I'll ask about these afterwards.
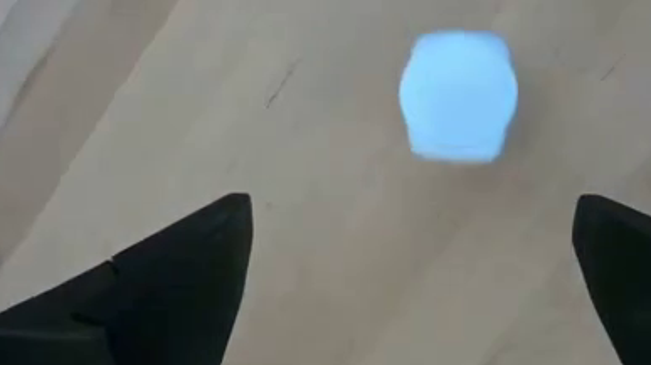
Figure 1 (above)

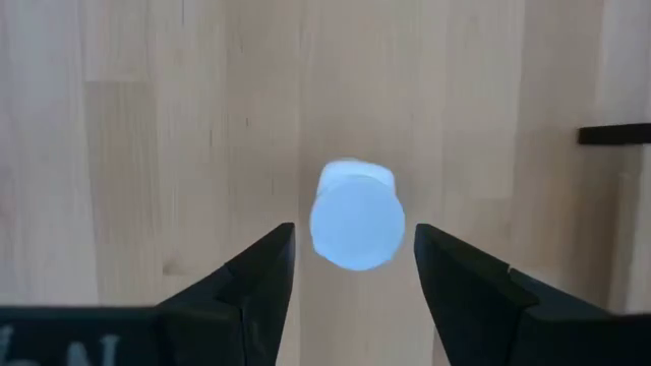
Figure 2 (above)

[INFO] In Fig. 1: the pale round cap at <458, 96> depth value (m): 0.182
